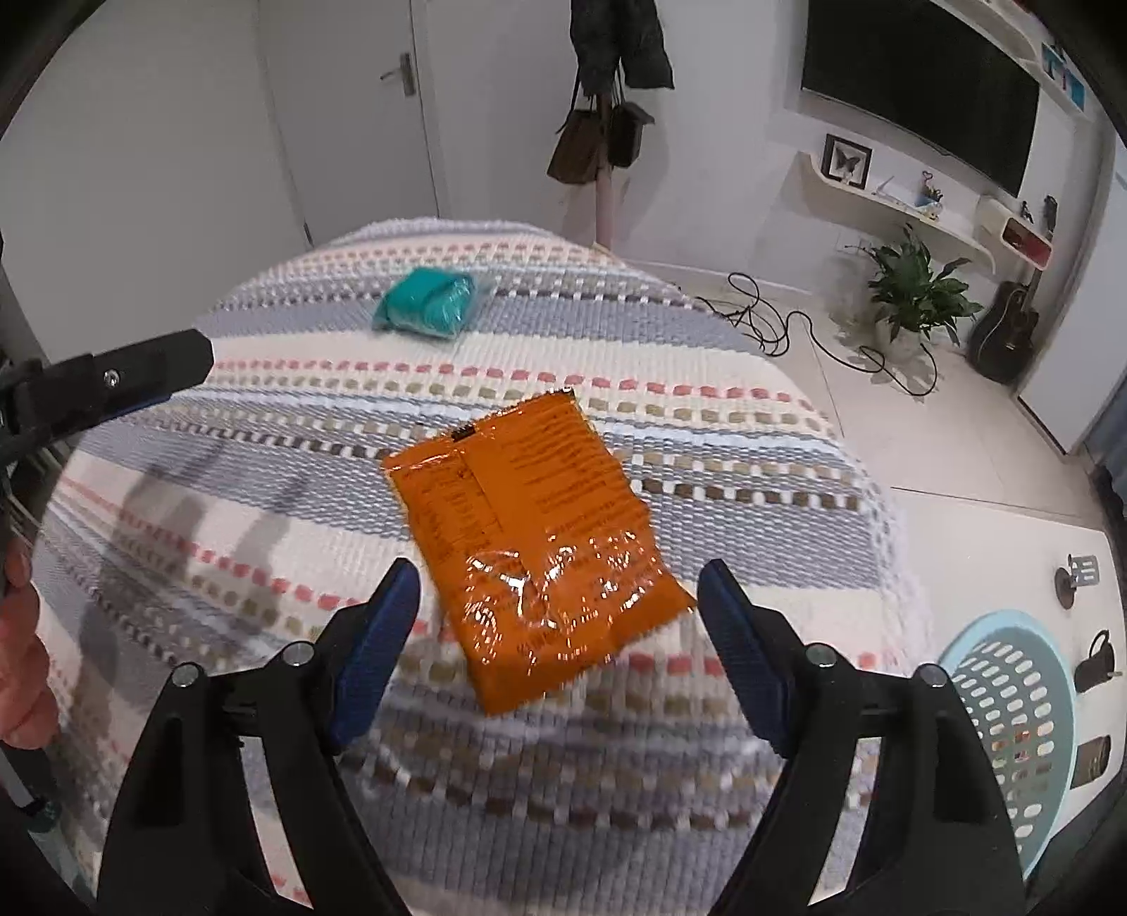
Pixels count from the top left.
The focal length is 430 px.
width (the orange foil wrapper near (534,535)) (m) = 0.077
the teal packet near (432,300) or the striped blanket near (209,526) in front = striped blanket
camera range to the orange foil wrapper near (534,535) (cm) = 14.5
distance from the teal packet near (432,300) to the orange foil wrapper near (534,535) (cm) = 14.4
